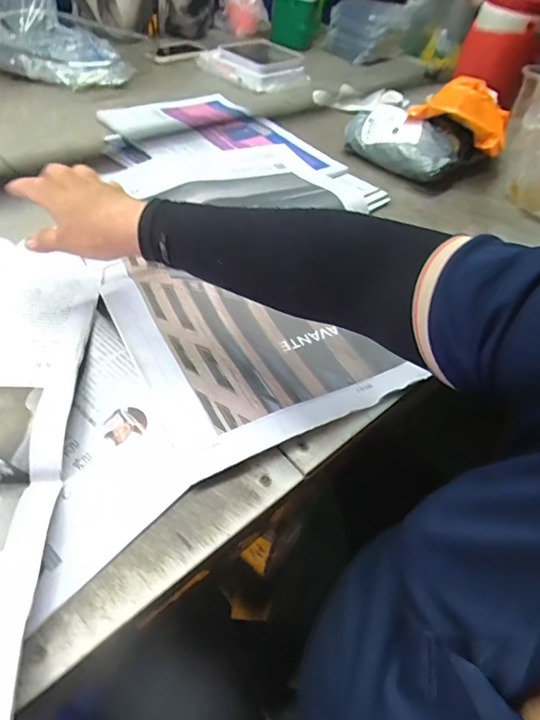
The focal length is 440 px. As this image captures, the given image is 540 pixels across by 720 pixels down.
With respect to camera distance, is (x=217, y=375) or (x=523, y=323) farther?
(x=217, y=375)

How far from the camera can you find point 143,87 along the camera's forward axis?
0.95 meters

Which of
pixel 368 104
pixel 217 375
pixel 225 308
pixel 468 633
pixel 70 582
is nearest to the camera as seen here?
pixel 468 633

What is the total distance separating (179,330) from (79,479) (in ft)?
0.58

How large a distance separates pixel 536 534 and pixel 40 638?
303mm

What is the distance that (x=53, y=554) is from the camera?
31.9cm

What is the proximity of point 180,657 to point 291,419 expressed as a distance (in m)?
0.29

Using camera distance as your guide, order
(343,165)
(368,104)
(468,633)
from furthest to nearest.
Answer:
(368,104) → (343,165) → (468,633)

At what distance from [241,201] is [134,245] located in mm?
301

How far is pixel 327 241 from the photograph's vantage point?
1.188 feet

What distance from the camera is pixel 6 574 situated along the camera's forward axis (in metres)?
0.29

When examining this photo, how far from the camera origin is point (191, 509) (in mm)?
351

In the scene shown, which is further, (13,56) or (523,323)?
(13,56)

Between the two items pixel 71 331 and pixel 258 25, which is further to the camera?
pixel 258 25

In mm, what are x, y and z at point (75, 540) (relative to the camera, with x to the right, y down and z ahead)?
(-144, 133, 327)

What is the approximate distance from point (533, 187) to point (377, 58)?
0.76 m

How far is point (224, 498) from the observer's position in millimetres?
360

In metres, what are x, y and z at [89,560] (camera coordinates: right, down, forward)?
(-0.130, 0.144, 0.318)

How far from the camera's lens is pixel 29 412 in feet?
1.18

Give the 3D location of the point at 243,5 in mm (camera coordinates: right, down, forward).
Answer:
(-74, -974, 1217)

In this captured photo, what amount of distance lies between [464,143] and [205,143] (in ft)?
1.50

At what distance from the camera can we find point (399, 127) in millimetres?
768

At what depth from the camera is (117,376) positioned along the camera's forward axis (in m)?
0.42
